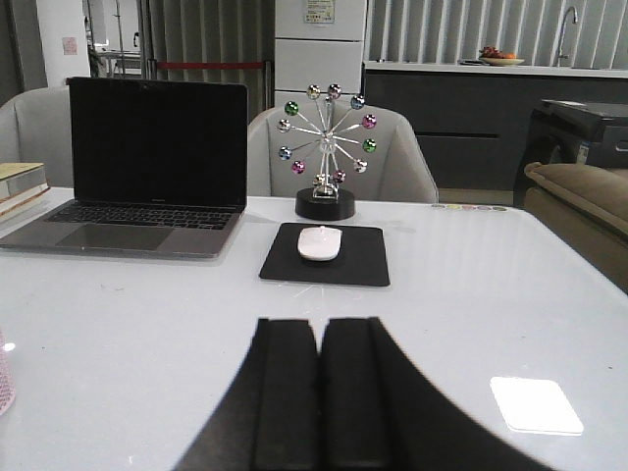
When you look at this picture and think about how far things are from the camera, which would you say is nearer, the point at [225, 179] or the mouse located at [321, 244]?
The mouse located at [321, 244].

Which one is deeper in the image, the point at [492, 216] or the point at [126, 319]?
The point at [492, 216].

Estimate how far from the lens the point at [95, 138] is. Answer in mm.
822 millimetres.

